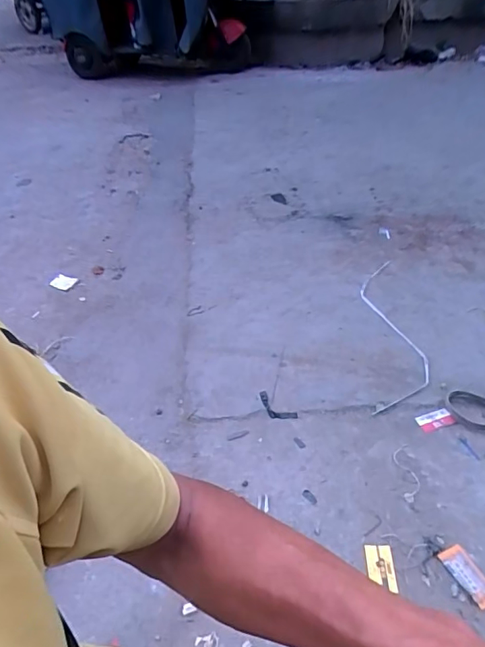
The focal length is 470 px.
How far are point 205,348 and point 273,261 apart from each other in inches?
20.23

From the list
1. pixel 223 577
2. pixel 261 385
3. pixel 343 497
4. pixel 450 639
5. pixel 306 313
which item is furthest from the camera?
pixel 306 313

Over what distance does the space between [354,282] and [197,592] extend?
129.2 cm

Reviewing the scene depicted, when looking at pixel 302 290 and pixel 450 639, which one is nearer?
pixel 450 639

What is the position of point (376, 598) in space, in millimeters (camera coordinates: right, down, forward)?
(89, 182, 305)

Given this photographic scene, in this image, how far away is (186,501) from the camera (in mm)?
368

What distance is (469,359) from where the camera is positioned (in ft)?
4.089

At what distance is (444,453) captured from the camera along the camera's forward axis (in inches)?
41.88

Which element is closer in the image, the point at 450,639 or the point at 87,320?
the point at 450,639

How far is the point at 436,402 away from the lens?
1.166 metres

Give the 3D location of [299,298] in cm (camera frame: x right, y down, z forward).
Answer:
(18.1, -8.0, 148.6)

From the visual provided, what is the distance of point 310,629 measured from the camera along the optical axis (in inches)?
12.28

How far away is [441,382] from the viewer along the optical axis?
120.2cm

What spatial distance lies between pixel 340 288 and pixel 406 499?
717 millimetres

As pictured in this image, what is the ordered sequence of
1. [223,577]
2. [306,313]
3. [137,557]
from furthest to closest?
[306,313], [137,557], [223,577]

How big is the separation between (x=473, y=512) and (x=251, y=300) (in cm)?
82.4

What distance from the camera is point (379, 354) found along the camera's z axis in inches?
51.38

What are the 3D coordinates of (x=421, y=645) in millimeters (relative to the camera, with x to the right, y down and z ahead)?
(107, 193, 275)

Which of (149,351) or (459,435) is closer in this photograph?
(459,435)

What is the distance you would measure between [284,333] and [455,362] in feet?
1.534

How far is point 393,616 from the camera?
292 mm

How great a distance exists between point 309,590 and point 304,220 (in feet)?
5.475

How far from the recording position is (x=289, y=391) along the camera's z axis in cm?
122.4
